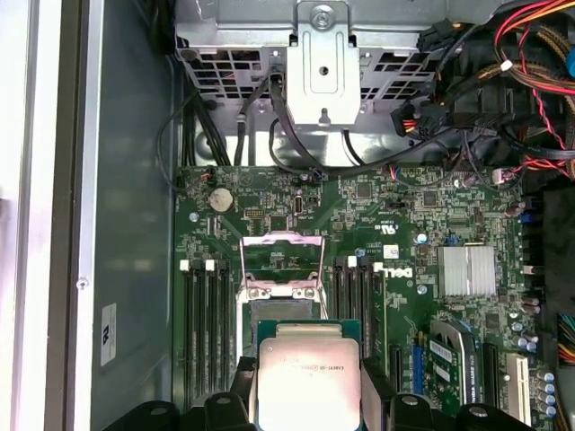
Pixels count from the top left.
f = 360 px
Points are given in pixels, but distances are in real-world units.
Question: What's the distance between pixel column 268, row 107 and pixel column 208, row 35?
Answer: 9.9 centimeters

Question: What's the distance between pixel column 373, row 211 and pixel column 213, row 362?
Answer: 18.6 centimeters

Question: What's the distance between pixel column 235, row 312 and pixel column 125, row 29?
Answer: 21.6 centimeters

